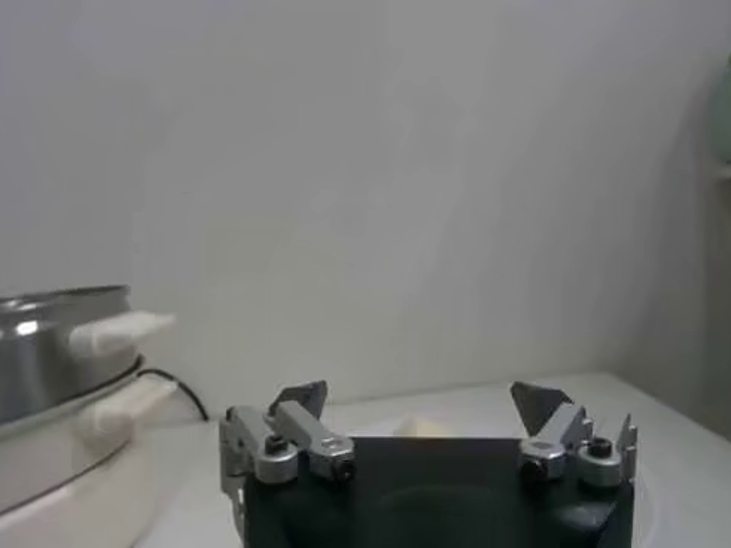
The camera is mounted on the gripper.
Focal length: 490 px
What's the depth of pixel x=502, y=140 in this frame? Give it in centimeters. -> 72.0 cm
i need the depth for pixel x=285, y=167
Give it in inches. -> 27.2 in
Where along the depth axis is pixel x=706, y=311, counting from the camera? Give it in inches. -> 30.4 in
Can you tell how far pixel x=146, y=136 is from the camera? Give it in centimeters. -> 67.4 cm
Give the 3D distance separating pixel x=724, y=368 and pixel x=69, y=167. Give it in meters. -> 1.059 m
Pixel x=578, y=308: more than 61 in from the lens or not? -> No
